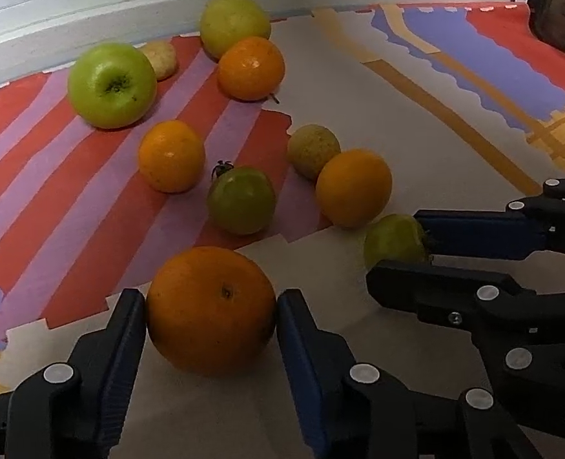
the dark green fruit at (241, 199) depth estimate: 15.6 cm
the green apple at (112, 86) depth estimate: 17.9 cm
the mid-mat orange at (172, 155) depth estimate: 16.4 cm
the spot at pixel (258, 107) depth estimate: 23.2 cm
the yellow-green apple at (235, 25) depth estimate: 23.3 cm
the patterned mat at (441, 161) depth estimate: 22.1 cm
